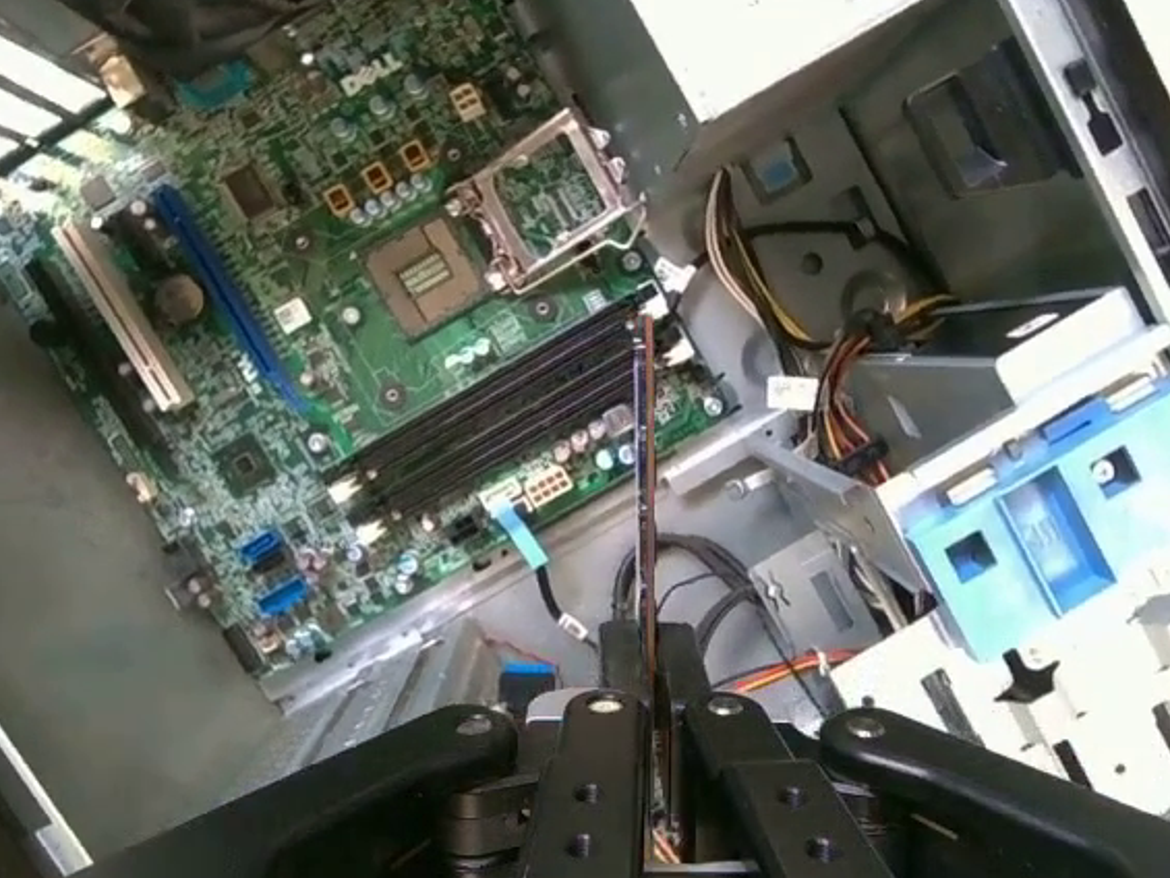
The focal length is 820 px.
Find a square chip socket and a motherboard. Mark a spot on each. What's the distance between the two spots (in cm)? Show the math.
Square chip socket: pixel (425, 272), depth ≈ 35.1 cm
Motherboard: pixel (332, 303), depth ≈ 35.2 cm
Gap across the image ≈ 4.3 cm
Depth gap = 35.2 − 35.1 = 0.1 cm
Total distance = √(gap across the image² + depth gap²) = √(4.3² + 0.1²) = 4.3 cm
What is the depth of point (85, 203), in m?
0.345
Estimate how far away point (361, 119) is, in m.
0.346
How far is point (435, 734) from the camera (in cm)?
10.8
